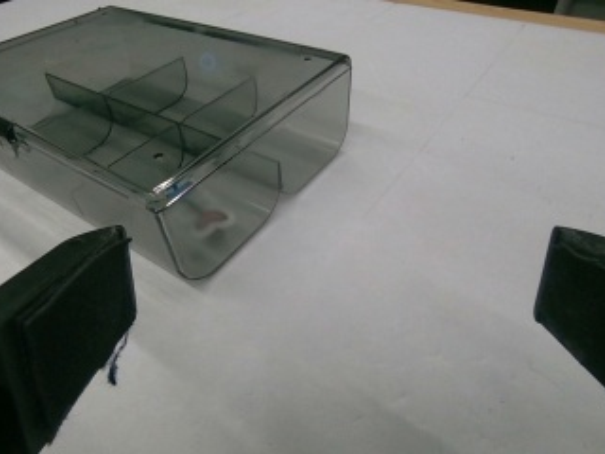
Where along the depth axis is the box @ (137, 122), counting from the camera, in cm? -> Roughly 21.5 centimeters.
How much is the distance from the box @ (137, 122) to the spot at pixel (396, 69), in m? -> Roughly 0.180 meters.
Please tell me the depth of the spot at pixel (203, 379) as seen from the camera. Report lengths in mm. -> Roughly 131 millimeters.
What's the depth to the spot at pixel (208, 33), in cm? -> Roughly 23.4 centimeters.
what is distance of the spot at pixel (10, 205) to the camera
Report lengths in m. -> Roughly 0.198 meters.
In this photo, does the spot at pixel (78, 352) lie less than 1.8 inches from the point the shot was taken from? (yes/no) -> No.
